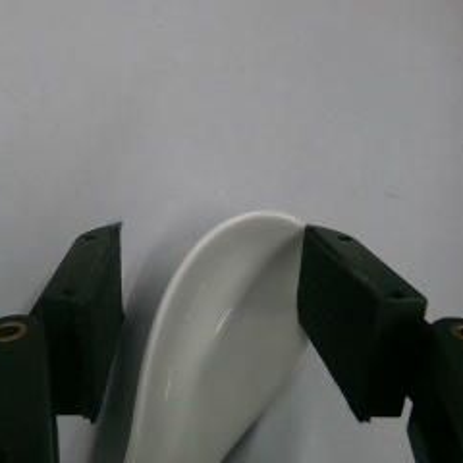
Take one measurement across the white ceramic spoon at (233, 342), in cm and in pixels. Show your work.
Physical size ~ 3.3 cm
Edges: (152, 328), (299, 354)
Size in pixels = sqrt((299 - 152)**2 + (354 - 328)**2) = 149 px
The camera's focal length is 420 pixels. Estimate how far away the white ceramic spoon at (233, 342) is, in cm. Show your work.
Distance from the camera = focal length * physical size / size in pixels = 420 * 3.3 / 149 = 9.3 cm
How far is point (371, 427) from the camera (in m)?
0.106
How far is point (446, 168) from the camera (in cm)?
14.7
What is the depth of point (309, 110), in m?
0.151
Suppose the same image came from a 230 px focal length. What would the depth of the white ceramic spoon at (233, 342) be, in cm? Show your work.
Distance from the camera = focal length * physical size / size in pixels = 230 * 3.3 / 149 = 5.1 cm
